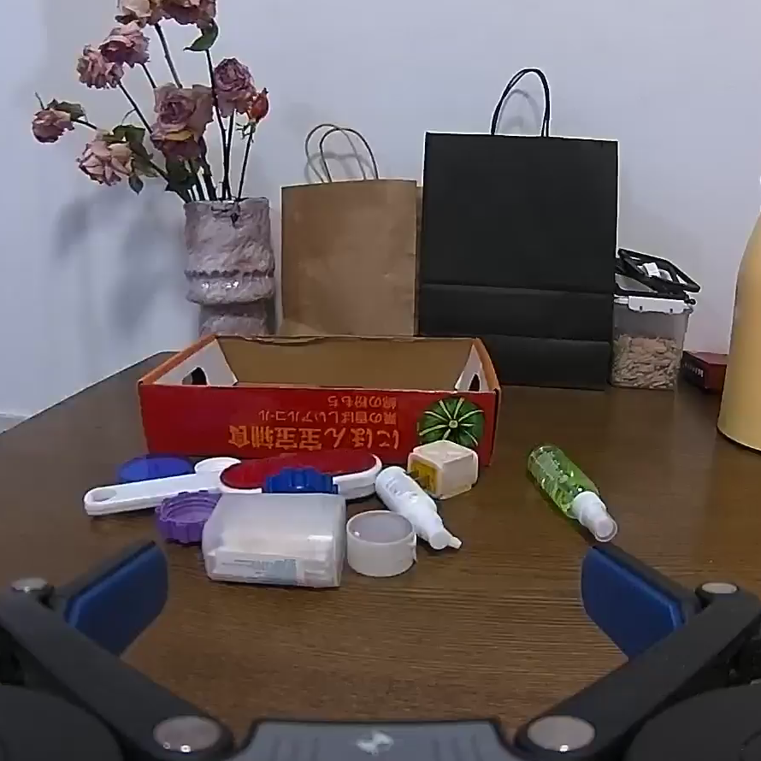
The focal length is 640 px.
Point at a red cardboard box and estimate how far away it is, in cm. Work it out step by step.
Position in the image: (249, 398)
Endpoints: (139, 396), (497, 403)
Apparent size = sqrt((497 - 139)**2 + (403 - 396)**2) = 358 px
Actual size ~ 32.7 cm
Depth = focal length * actual size / apparent size = 640 * 32.7 / 358 = 58.5 cm
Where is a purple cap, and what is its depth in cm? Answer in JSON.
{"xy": [183, 514], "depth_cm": 42.9}
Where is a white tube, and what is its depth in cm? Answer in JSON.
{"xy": [401, 495], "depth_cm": 45.4}
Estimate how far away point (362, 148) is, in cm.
89.0
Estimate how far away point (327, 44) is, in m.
0.85
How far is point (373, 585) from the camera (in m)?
0.39
